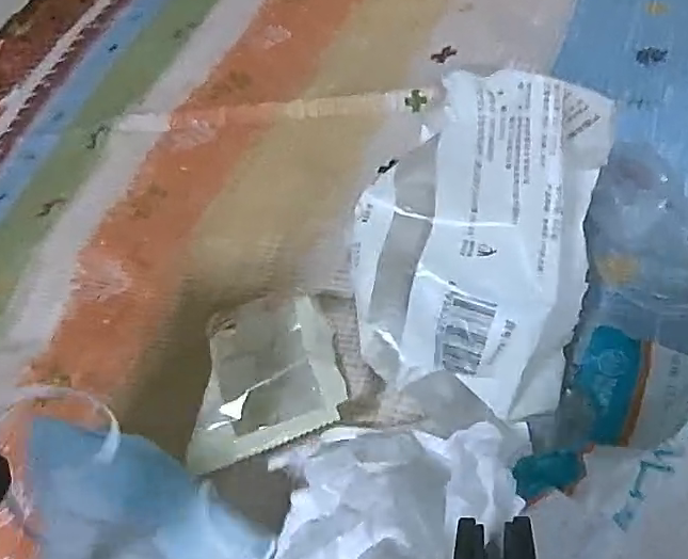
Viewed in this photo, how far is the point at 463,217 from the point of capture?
23.5 cm

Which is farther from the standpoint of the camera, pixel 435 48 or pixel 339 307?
pixel 435 48

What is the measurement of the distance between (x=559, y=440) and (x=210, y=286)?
0.236 m

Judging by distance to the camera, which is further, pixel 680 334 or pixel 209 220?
pixel 209 220

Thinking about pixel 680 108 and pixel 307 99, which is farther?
pixel 307 99

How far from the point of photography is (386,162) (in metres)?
0.399

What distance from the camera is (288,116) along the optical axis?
1.554ft

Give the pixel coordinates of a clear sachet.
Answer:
(266, 387)

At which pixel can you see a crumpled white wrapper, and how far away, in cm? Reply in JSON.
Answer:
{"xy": [482, 260], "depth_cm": 23.1}

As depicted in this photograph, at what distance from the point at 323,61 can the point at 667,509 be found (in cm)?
42.6

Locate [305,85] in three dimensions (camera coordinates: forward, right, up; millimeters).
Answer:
(491, -34, 148)

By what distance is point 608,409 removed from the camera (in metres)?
0.230

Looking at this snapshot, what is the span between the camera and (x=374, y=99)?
444 mm

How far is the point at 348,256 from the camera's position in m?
0.365

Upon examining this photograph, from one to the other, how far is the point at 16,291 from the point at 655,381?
480 millimetres

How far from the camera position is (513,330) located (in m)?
0.225

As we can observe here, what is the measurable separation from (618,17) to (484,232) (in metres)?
0.276

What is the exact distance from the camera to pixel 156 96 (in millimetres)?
590

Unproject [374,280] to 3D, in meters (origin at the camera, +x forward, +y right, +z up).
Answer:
(0.235, 0.011, 0.000)
